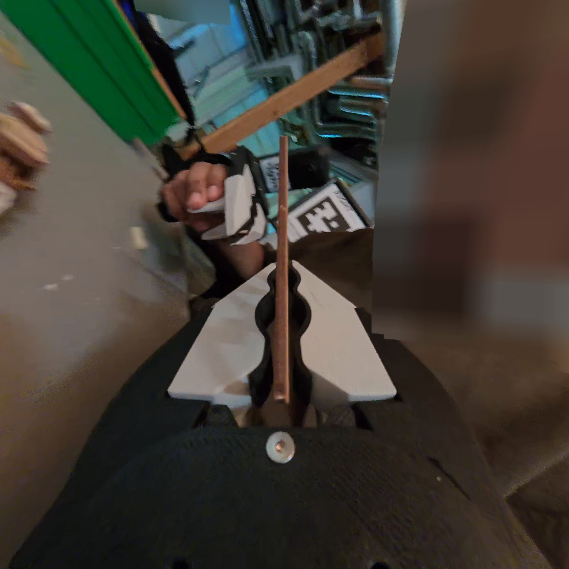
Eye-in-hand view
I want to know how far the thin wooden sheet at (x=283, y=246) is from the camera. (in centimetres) Approx. 9.9 cm.
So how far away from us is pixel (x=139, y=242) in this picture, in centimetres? Approx. 24.5 cm.
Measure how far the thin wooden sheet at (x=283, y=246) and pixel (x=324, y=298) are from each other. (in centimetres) Approx. 2.8 cm.
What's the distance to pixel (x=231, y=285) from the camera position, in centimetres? Approx. 52.0 cm.
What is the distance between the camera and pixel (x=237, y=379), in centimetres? Approx. 6.8 cm.
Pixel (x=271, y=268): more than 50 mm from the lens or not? Yes.
